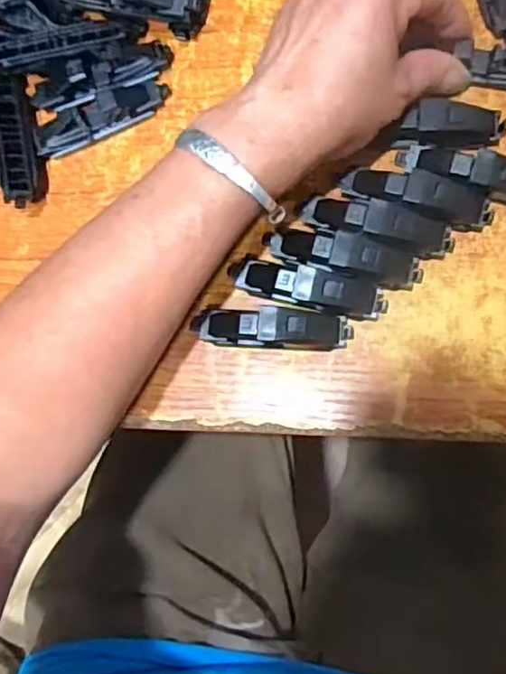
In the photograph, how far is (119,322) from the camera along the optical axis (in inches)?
10.95

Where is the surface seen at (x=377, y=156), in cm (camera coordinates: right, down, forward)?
(6.7, -9.8, 34.7)

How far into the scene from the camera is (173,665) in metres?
0.40

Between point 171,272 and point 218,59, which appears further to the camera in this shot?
point 218,59

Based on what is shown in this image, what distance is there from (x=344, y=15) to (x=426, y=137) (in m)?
0.08

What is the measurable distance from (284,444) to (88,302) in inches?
9.97

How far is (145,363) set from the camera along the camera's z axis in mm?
301

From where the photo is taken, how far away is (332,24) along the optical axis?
28.0 centimetres

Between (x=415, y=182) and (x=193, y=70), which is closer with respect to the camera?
(x=415, y=182)

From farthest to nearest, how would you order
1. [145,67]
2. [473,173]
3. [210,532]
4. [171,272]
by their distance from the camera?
[210,532] > [145,67] > [473,173] > [171,272]

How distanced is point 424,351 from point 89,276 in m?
0.17

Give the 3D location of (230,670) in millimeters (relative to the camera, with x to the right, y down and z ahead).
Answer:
(-13, 204, 400)

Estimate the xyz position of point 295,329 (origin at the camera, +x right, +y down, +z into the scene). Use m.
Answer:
(0.021, -0.004, 0.323)

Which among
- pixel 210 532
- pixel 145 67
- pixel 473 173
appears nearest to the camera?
pixel 473 173

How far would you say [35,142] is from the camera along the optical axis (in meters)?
0.36

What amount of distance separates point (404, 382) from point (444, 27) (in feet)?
0.59

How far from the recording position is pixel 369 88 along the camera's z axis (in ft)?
0.95

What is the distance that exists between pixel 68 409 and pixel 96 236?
0.08m

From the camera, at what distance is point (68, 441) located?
11.09 inches

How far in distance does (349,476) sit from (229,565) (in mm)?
123

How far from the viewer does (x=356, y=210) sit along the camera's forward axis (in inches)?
12.86

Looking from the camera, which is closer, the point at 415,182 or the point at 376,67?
the point at 376,67

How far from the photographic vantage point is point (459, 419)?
0.33 metres
